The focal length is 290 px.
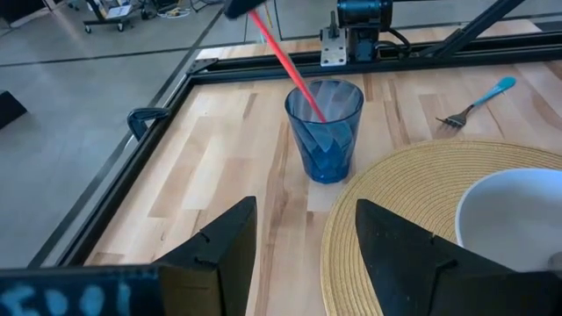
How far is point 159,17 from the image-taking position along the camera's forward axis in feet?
12.936

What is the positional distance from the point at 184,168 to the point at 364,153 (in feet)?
0.906

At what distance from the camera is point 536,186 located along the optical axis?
27.5 centimetres

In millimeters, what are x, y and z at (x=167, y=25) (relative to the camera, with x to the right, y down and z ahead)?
(-1509, -1763, 3664)

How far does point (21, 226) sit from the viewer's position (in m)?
1.645

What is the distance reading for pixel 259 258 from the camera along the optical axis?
1.065ft

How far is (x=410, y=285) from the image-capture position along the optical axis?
69mm

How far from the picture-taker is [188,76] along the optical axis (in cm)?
62.4

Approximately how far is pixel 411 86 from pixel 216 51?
48.4 centimetres

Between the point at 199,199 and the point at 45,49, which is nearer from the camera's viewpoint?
the point at 199,199

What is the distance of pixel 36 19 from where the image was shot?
465.8cm

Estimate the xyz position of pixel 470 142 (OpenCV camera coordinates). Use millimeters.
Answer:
(259, -25, 392)

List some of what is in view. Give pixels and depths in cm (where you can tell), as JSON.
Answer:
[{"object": "thin red plastic straw", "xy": [290, 65]}, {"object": "translucent blue plastic cup", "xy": [324, 130], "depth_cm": 30.9}]

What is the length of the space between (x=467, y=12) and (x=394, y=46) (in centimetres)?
266.5

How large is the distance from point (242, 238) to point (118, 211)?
400 mm

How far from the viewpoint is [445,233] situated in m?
0.309

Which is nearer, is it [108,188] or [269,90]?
[108,188]
